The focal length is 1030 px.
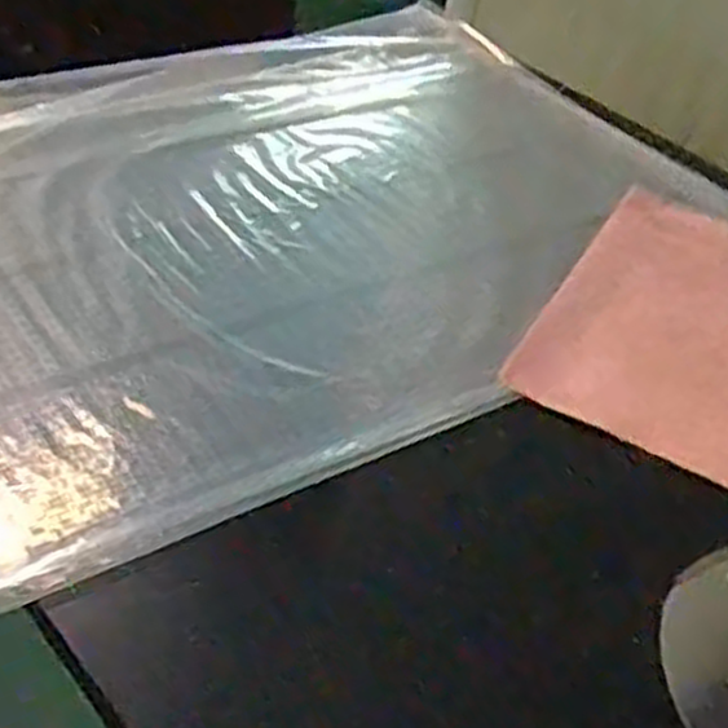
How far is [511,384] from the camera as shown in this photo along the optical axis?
0.640m

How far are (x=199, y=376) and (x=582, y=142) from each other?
1.569ft

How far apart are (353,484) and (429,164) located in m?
0.419

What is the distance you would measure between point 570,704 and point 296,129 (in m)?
0.563

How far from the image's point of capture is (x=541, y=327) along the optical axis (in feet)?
2.260

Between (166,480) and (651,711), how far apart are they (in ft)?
0.872

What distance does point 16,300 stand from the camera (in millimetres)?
641

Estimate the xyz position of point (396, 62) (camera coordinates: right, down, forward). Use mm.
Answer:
(32, -305, 1039)

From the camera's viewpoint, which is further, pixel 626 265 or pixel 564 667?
pixel 626 265

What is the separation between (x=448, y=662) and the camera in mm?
514

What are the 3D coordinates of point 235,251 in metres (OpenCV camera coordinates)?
(-0.093, -0.081, 0.739)

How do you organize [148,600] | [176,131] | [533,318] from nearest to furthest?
[148,600] → [533,318] → [176,131]

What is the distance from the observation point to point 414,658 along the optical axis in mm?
512

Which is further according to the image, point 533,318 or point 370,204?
point 370,204

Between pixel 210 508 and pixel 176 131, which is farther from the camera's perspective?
pixel 176 131

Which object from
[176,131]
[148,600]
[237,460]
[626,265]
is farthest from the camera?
[176,131]

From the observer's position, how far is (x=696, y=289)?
30.34 inches

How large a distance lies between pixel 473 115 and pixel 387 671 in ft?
2.052

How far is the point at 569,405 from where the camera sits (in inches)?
25.10

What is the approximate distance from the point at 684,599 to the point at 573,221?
36.8 cm

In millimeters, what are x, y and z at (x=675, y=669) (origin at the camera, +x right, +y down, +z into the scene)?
(151, 148, 507)

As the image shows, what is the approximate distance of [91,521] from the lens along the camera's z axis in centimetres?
51.1

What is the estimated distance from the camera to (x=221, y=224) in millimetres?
759
